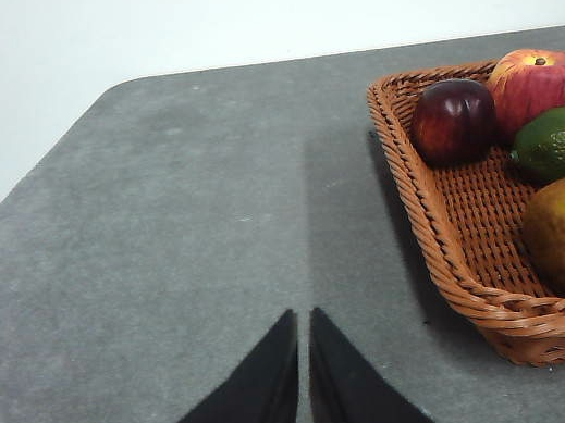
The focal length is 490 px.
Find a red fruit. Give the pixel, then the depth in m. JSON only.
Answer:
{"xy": [536, 86], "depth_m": 0.344}

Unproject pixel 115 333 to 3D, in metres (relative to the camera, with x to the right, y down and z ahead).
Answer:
(-0.097, 0.072, 0.297)

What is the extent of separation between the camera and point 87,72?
723 mm

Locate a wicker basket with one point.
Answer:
(470,271)

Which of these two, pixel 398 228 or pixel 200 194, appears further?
pixel 200 194

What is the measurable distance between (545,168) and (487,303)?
0.169m

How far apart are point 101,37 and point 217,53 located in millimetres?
158

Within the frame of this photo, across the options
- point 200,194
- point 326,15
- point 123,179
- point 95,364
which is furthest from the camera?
point 326,15

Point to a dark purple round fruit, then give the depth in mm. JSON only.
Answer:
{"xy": [454, 121], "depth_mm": 349}

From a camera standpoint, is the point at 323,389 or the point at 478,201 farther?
the point at 478,201

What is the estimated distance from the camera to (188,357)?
0.898 ft

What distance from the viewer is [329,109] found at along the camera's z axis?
0.539m

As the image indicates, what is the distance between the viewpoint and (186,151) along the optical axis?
0.496m

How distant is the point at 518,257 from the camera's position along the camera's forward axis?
0.287 meters

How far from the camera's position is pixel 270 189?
0.412 m

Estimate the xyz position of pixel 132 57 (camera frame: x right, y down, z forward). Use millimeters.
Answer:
(-212, -219, 710)

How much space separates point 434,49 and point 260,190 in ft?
1.302

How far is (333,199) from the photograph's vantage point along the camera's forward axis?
0.386 metres

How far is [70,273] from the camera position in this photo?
353 mm

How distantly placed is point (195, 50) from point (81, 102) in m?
0.192
